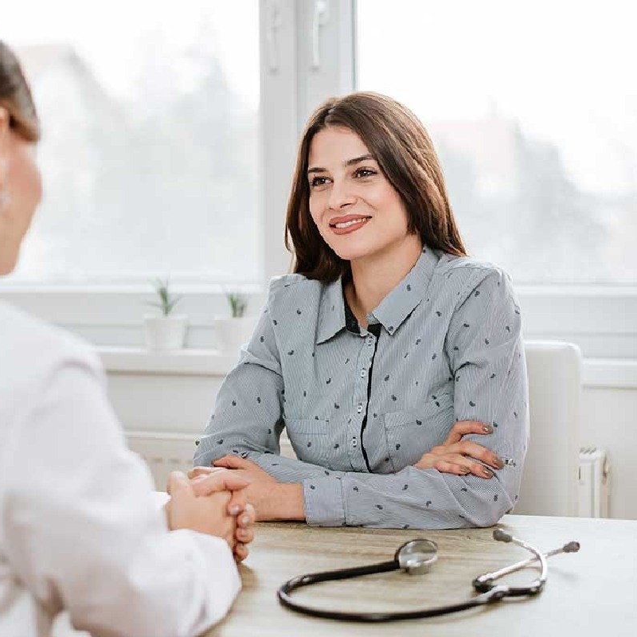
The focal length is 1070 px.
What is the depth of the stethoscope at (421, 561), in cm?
115.3
